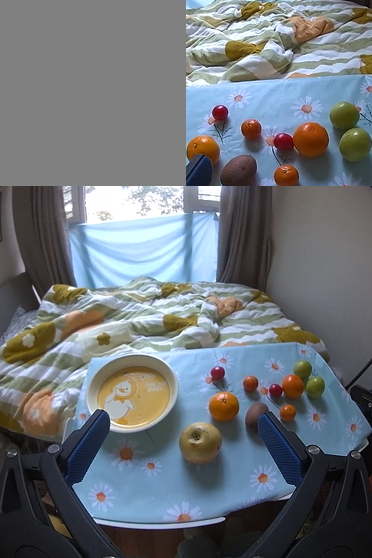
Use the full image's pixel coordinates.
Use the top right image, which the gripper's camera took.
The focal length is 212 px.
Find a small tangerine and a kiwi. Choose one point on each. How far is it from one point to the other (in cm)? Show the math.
Small tangerine: pixel (251, 129), depth ≈ 35.3 cm
Kiwi: pixel (238, 173), depth ≈ 28.7 cm
Gap across the image ≈ 5.7 cm
Depth gap = 35.3 − 28.7 = 6.6 cm
Distance = √(gap across the image² + depth gap²) = √(5.7² + 6.6²) = 8.7 cm
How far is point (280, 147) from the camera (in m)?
0.34
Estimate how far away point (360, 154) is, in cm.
30.8
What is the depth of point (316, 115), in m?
0.41
